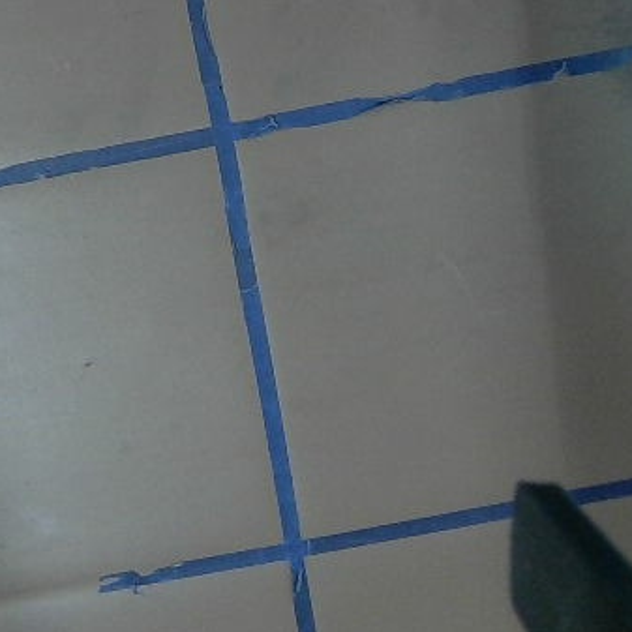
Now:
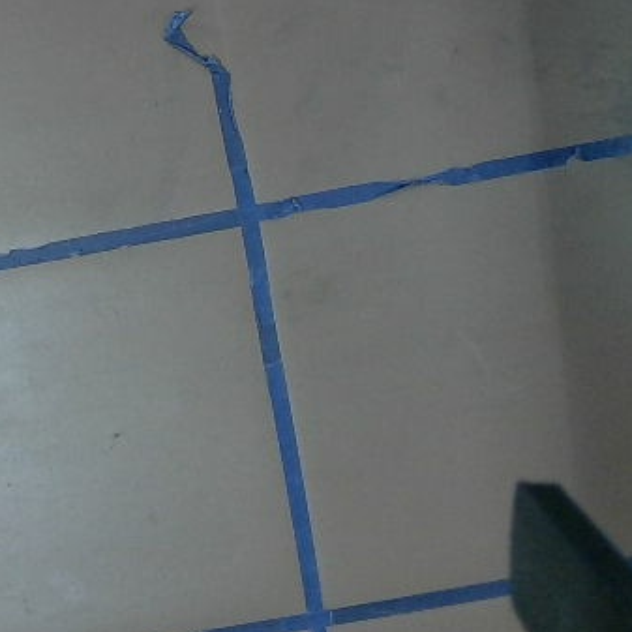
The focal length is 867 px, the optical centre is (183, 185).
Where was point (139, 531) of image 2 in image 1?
[112, 463]
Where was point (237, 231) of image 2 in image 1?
[211, 151]
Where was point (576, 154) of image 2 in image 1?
[563, 68]
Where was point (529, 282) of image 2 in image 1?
[513, 202]
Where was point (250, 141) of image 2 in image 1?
[224, 56]
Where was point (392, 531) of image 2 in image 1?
[371, 459]
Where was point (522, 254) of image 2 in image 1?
[506, 173]
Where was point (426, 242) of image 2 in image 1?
[408, 162]
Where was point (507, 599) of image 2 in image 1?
[487, 526]
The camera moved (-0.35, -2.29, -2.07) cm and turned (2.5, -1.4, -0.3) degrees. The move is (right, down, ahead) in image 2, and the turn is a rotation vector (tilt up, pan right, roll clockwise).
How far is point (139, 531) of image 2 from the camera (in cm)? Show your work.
In image 1: (112, 463)
Lens distortion: small
With the camera's turn undone = (112, 463) rotated by (-2.5, 1.4, 0.3) degrees = (131, 504)
Parallax in y = 504 - 531 = -27 px
Pixels from centre = 504 - 185 = 319 px
Depth = (focal length × move down - pixels from centre × move ahead) / parallax = (867 × (-2.29) - 319 × (-2.07)) / (-27) = (-1985.43 - (-660.33)) / (-27) = -1325.1 / (-27) = 49.1 cm
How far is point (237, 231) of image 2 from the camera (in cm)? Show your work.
In image 1: (211, 151)
Lens distortion: small
With the camera's turn undone = (211, 151) rotated by (-2.5, 1.4, 0.3) degrees = (232, 189)
Parallax in y = 189 - 231 = -42 px
Pixels from centre = 189 - 185 = 4 px
Depth = (focal length × move down - pixels from centre × move ahead) / parallax = (867 × (-2.29) - 4 × (-2.07)) / (-42) = (-1985.43 - (-8.28)) / (-42) = -1977.15 / (-42) = 47.1 cm
